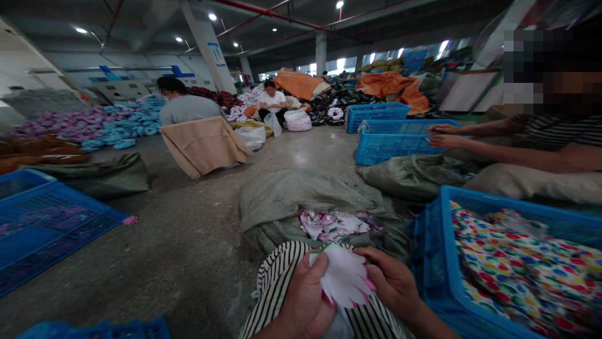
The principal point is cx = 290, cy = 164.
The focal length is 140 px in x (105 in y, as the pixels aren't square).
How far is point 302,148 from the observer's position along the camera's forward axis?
189.1 centimetres

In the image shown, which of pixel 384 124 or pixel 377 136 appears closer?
pixel 377 136

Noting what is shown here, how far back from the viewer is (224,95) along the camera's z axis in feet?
12.681

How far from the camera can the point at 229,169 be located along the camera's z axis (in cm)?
148.3

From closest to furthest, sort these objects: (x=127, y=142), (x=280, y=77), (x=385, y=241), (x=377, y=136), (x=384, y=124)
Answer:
(x=385, y=241) → (x=377, y=136) → (x=384, y=124) → (x=127, y=142) → (x=280, y=77)

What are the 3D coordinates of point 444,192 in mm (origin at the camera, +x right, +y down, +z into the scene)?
(572, 137, 534)

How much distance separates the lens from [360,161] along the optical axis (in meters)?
1.393

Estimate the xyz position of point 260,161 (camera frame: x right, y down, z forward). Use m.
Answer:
(-0.331, -0.047, 1.594)

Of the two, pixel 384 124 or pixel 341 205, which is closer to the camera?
pixel 341 205

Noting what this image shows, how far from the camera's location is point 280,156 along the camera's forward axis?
172.2cm

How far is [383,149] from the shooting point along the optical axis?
4.095 ft

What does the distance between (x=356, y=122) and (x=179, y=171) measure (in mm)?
2351

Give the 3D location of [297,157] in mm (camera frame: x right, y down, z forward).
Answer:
(71, -115, 1655)

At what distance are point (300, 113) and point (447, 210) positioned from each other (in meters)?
2.346

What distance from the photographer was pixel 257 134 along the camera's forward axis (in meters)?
1.830

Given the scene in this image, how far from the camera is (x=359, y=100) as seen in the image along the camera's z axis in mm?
2705

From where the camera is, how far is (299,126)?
2290mm

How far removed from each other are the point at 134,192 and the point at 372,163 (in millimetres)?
2147

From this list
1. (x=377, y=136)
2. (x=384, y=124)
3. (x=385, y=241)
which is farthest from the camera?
(x=384, y=124)

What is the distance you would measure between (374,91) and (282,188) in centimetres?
312.3

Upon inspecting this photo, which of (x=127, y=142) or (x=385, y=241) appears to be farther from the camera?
(x=127, y=142)

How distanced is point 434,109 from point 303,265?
361.6cm

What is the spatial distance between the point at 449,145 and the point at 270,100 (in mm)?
2308
